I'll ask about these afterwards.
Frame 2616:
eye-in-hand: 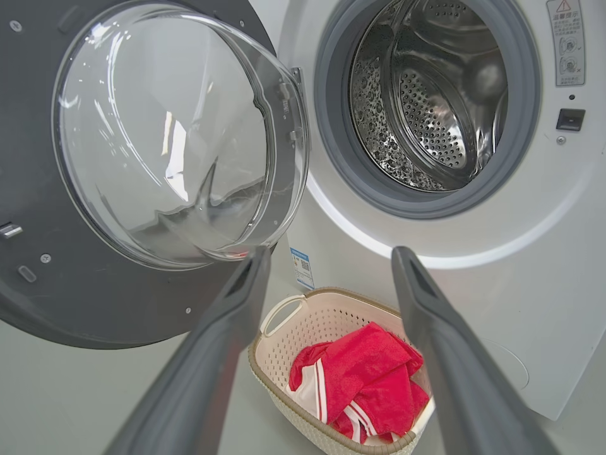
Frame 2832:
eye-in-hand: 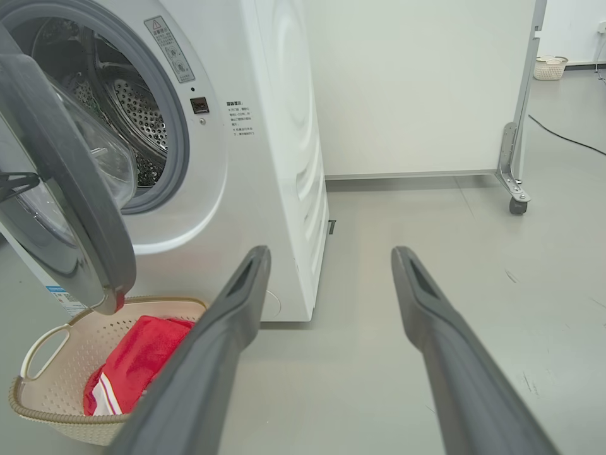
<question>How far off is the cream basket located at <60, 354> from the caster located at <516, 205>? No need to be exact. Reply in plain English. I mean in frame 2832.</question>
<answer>About 116 cm apart.</answer>
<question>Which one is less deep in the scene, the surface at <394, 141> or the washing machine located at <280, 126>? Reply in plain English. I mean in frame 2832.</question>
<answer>The washing machine located at <280, 126> is nearer.</answer>
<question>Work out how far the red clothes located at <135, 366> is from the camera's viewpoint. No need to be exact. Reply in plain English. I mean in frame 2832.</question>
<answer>It's 52 cm away.</answer>
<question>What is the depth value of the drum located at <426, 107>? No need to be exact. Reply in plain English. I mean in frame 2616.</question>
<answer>43 cm from the camera.</answer>
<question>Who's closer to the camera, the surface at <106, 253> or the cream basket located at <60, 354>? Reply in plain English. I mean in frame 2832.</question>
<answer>The surface at <106, 253> sits closer.</answer>
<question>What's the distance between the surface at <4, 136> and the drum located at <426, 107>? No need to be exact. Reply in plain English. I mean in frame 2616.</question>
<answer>I'd say 45 cm.</answer>
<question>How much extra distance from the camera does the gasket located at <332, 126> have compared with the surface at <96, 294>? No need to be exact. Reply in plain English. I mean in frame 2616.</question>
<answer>Just about 25 cm.</answer>
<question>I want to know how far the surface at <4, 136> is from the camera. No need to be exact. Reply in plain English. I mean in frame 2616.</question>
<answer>It's 23 cm away.</answer>
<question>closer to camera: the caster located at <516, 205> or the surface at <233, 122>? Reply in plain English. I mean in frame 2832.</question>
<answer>Going with the surface at <233, 122>.</answer>
